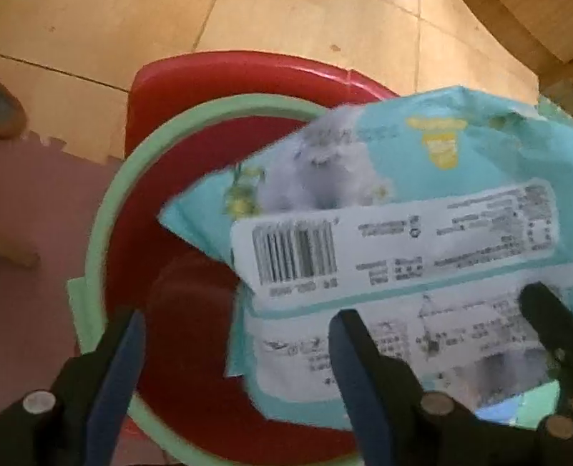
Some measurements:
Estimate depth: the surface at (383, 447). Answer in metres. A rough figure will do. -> 0.08 metres
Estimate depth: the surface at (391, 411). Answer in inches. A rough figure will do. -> 3 inches
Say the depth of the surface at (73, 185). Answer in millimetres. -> 683 millimetres
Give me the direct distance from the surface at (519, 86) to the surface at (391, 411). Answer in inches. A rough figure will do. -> 52 inches
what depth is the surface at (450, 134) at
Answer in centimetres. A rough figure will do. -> 17 centimetres
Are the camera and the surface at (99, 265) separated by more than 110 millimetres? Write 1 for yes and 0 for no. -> 1
